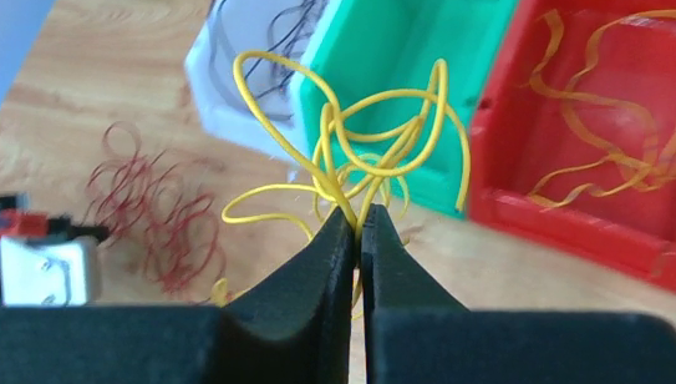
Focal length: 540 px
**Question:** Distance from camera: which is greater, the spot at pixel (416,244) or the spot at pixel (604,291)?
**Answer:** The spot at pixel (416,244).

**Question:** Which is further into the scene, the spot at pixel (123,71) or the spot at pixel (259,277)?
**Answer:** The spot at pixel (123,71).

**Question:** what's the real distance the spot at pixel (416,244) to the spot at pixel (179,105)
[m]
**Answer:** About 0.292 m.

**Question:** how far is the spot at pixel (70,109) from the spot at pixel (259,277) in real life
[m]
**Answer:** About 0.352 m.

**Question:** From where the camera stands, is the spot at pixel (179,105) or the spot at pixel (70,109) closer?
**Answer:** The spot at pixel (179,105).

